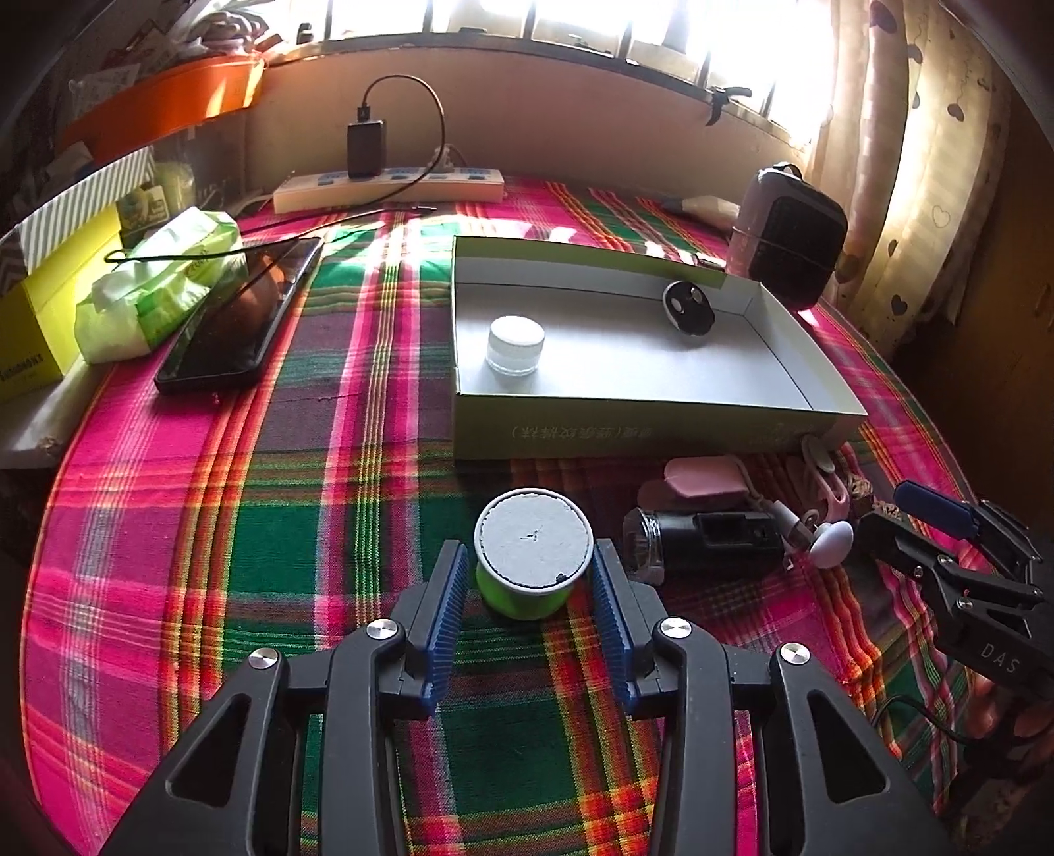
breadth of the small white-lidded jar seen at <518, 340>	2.5 cm.
